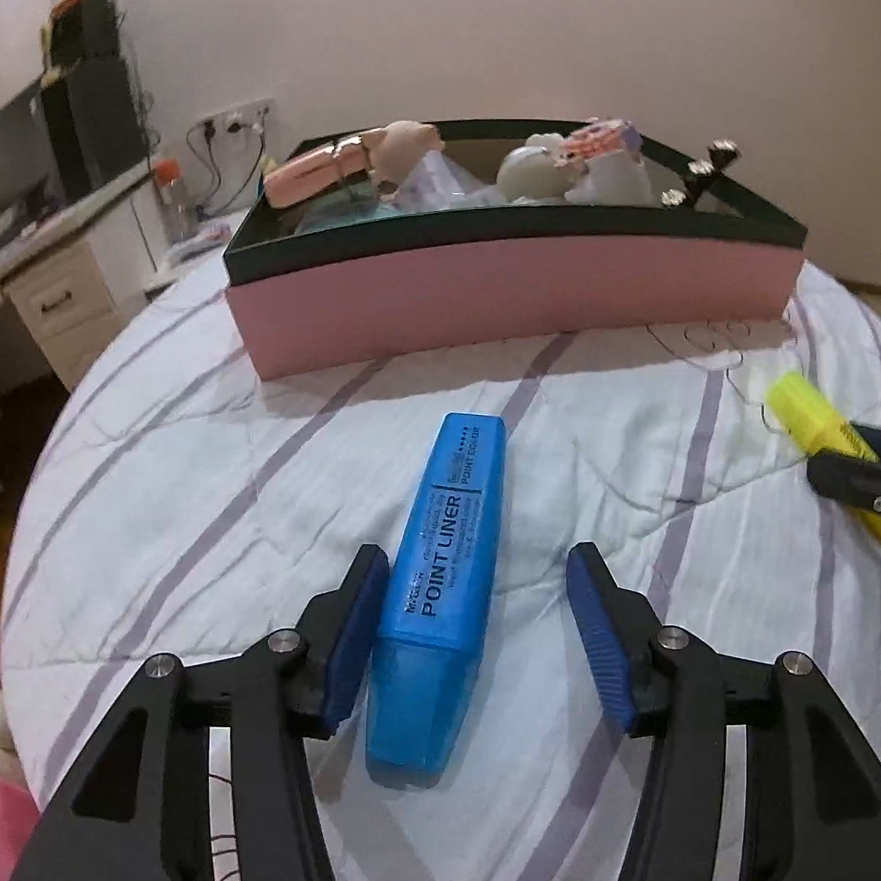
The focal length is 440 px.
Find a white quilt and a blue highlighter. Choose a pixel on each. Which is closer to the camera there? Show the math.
White quilt: at (213, 487), depth ≈ 13.2 cm
Blue highlighter: at (441, 586), depth ≈ 10.0 cm
Depths: 10.0 < 13.2
Answer: blue highlighter
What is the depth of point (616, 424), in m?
0.152
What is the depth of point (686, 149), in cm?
119.2
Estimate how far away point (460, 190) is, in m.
0.179
